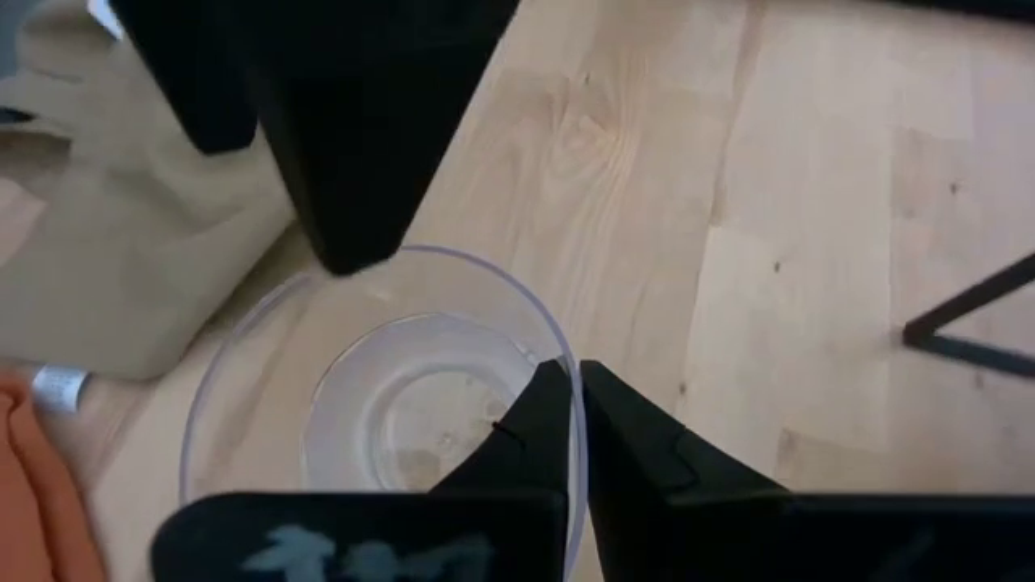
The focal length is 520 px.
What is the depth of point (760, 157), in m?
0.29
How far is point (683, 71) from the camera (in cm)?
32.4
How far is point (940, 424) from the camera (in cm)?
22.9
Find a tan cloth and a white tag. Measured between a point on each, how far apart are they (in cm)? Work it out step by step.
Tan cloth: at (164, 219), depth ~ 26.4 cm
White tag: at (59, 380), depth ~ 24.2 cm
Difference across the image ~ 8.6 cm
Depth difference = 26.4 - 24.2 = 2.2 cm
Straight-line distance = sqrt(difference across the image**2 + depth difference**2) = sqrt(8.6**2 + 2.2**2) = 8.9 cm
